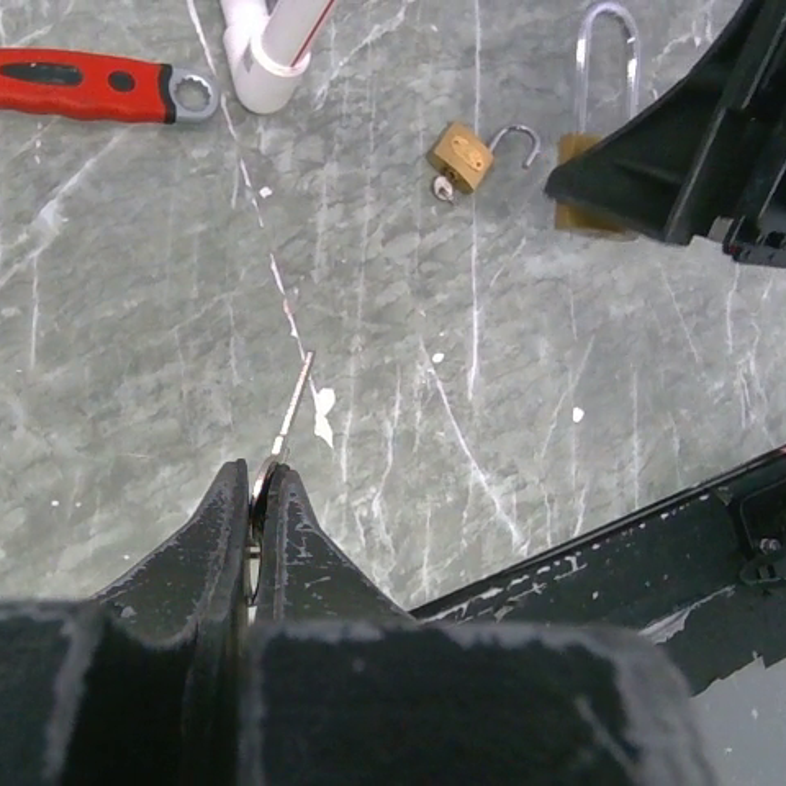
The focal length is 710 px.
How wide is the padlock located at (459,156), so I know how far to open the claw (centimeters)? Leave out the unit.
3.6
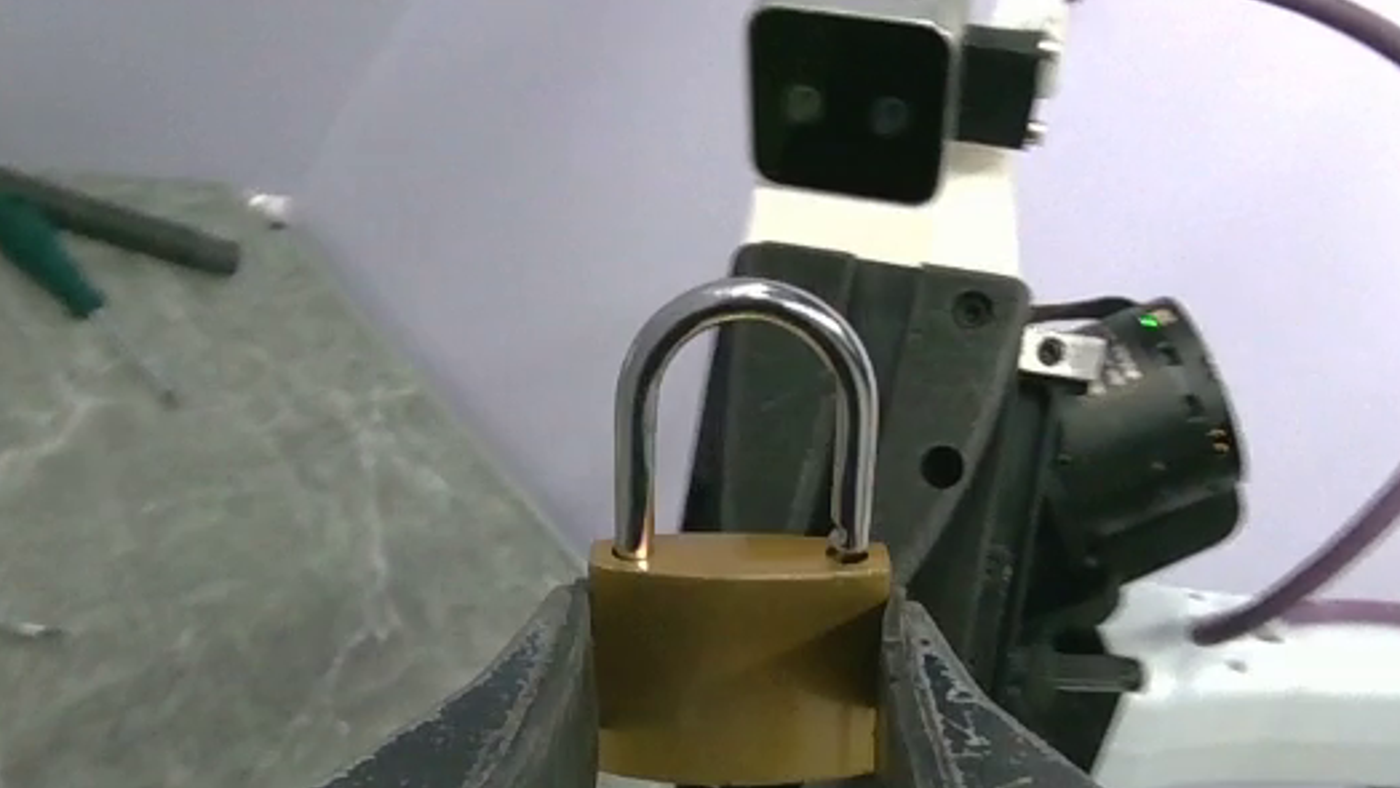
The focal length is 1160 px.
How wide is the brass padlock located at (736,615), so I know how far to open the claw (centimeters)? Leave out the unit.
3.1
